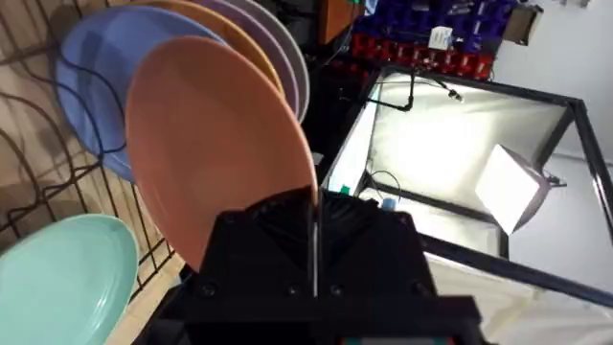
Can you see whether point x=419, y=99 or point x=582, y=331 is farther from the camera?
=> Point x=419, y=99
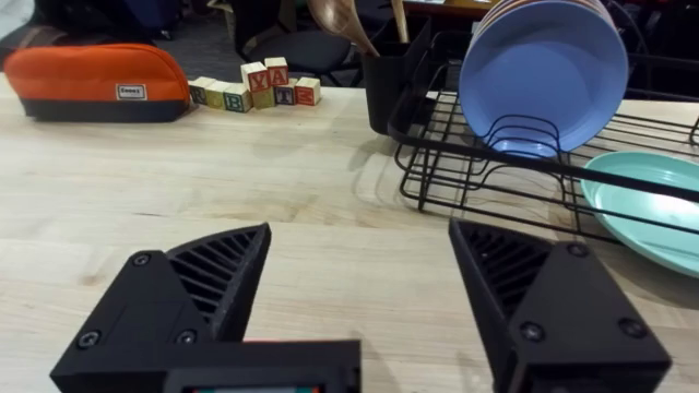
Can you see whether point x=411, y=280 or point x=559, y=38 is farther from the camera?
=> Point x=559, y=38
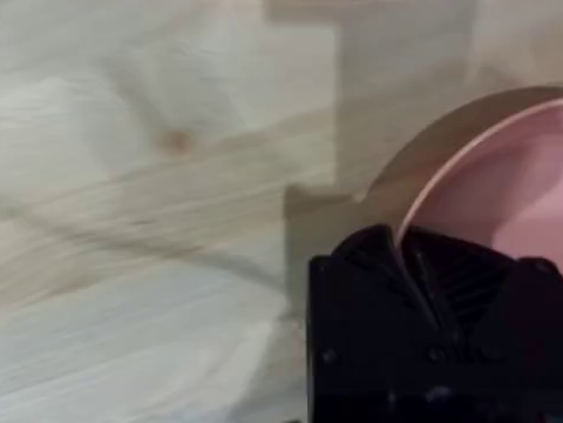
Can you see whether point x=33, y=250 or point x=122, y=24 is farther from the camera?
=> Point x=33, y=250
